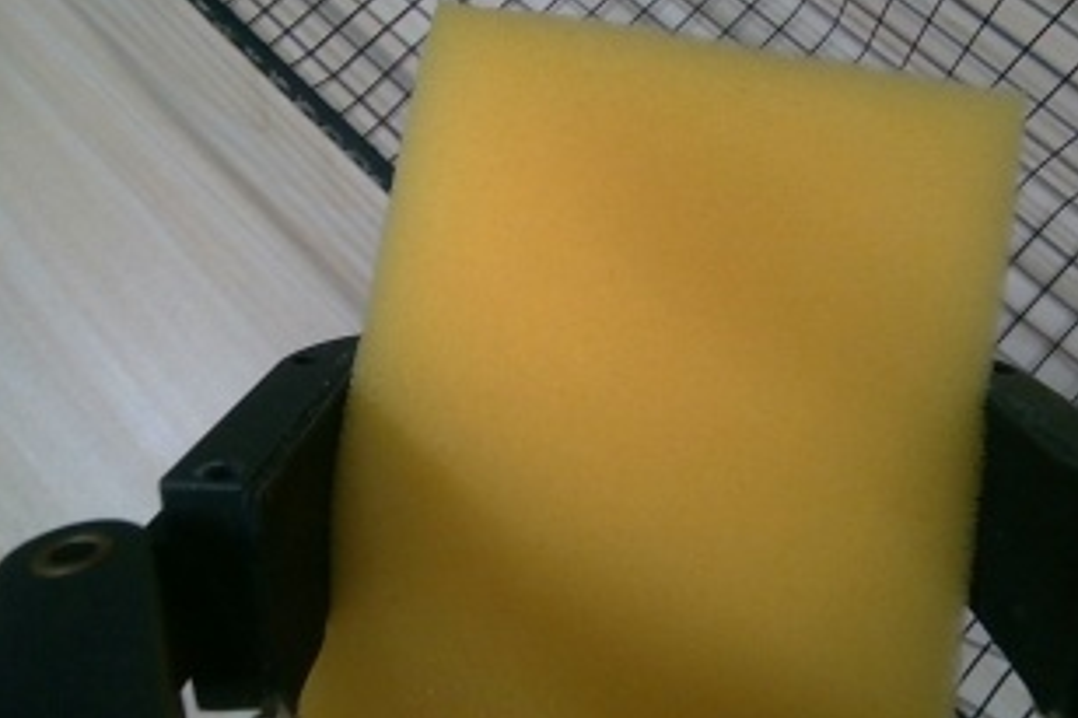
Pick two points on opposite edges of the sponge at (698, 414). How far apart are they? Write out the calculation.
True size ≈ 6.7 cm
Edges: (355, 371), (977, 449)
Size in the image = √((977 − 355)² + (449 − 371)²) = 627 px
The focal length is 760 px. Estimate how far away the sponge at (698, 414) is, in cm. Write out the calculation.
Distance from the camera = focal length × true size / size in the image = 760 × 6.7 / 627 = 8.1 cm
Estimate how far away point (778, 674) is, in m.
0.077
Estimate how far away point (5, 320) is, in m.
0.255
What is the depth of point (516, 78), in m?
0.082
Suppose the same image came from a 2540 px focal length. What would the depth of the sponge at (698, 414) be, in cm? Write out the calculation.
Distance from the camera = focal length × true size / size in the image = 2540 × 6.7 / 627 = 27.1 cm
